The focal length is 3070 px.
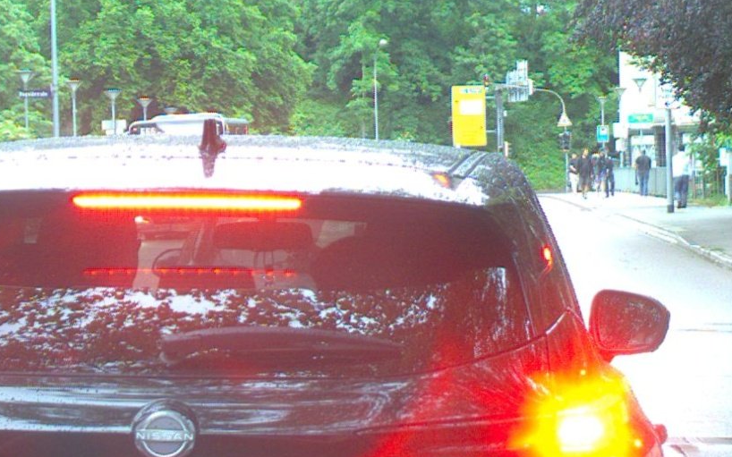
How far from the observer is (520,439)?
17.0 feet

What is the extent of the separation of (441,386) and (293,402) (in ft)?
0.96

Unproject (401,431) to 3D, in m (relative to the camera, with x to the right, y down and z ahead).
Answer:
(0.06, 0.34, 5.13)

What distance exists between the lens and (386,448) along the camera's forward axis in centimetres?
520

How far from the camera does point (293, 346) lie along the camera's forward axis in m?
5.21

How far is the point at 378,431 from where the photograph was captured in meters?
5.16

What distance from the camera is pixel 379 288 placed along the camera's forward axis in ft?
16.8

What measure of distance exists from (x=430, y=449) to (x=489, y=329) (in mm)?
226

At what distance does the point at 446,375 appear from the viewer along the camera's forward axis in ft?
16.8

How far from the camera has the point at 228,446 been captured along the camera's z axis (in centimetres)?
523

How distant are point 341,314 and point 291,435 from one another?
23 cm

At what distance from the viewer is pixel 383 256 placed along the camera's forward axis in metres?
5.17

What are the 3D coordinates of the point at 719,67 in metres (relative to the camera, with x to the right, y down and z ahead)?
(7.13, -3.22, 61.73)

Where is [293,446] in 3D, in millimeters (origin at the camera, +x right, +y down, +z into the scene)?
(-123, 365, 5162)

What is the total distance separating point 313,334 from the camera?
5188 mm
